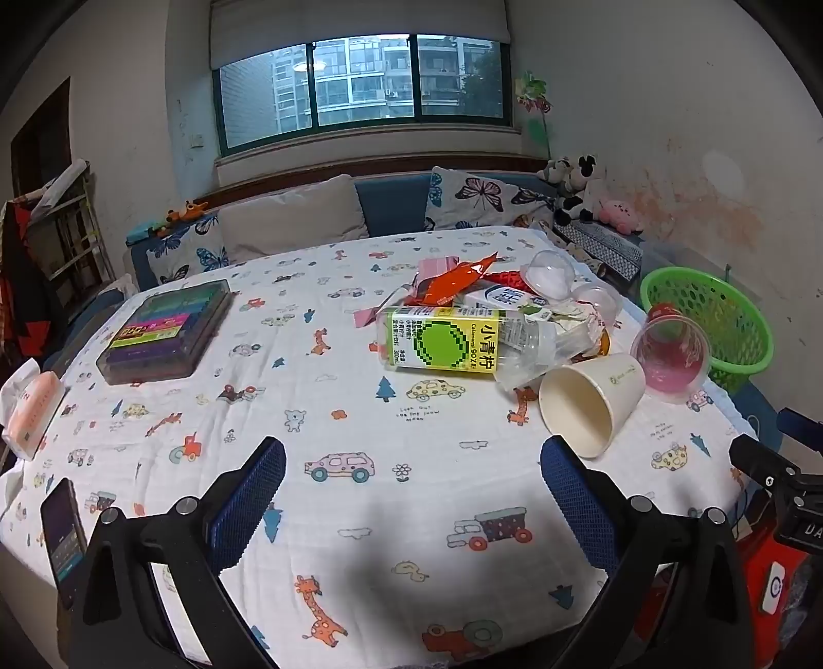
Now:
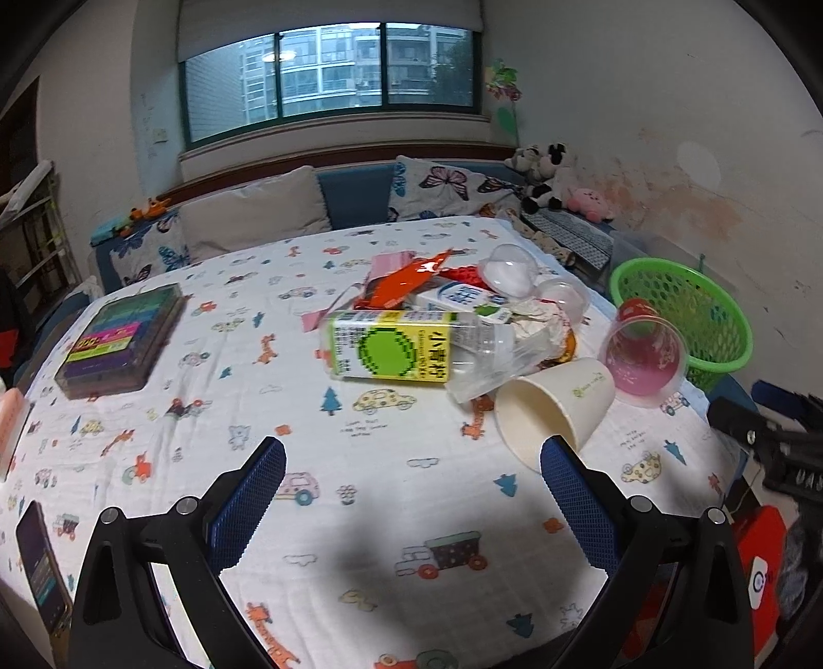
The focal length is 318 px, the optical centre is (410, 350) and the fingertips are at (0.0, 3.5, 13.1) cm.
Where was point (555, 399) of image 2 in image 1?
[595, 383]
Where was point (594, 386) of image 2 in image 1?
[627, 376]
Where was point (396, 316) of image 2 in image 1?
[450, 311]
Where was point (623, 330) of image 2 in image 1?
[652, 330]
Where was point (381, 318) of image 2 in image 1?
[437, 312]
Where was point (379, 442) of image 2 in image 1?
[432, 426]
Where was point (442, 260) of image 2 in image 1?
[488, 264]
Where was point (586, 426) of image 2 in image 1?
[621, 413]
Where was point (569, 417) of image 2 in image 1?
[607, 401]
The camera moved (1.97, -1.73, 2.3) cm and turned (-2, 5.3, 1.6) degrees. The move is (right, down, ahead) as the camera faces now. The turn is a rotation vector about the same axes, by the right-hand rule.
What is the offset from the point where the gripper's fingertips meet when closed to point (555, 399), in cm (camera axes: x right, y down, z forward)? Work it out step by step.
In image 1: (595, 383)
Lens distortion: noticeable, but triangulation still works here
Corrected for the turn = (595, 383) rotated by (2, -5.3, -1.6) degrees = (558, 366)
Shift in y = 366 − 399 = -33 px
Pixels from centre = 366 − 350 = 16 px
Depth = (focal length × move down − pixels from centre × move ahead) / shift = (318 × (-1.73) − 16 × 2.3) / (-33) = (-550.14 − 36.8) / (-33) = -586.94 / (-33) = 17.8 cm
Right of the camera ≈ 8.8 cm
Down from the camera ≈ 3.0 cm
From the fingertips = (right, down, depth) − fingertips = (8.8, 3.0, 17.8) − (0.0, 3.5, 13.1) = (8.8, -0.5, 4.7) cm
Would the fingertips close on that exact spot? no
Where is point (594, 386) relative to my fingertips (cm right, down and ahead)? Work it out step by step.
In image 1: (627, 376)
Lens distortion: noticeable, but triangulation still works here
Corrected for the turn = (627, 376) rotated by (2, -5.3, -1.6) degrees = (586, 358)
Shift in y = 358 − 386 = -28 px
Pixels from centre = 358 − 350 = 8 px
Depth = (focal length × move down − pixels from centre × move ahead) / shift = (318 × (-1.73) − 8 × 2.3) / (-28) = (-550.14 − 18.4) / (-28) = -568.54 / (-28) = 20.3 cm
Right of the camera ≈ 13.4 cm
Down from the camera ≈ 2.6 cm
From the fingertips = (right, down, depth) − fingertips = (13.4, 2.6, 20.3) − (0.0, 3.5, 13.1) = (13.4, -0.9, 7.2) cm
Would the fingertips close on that exact spot? no
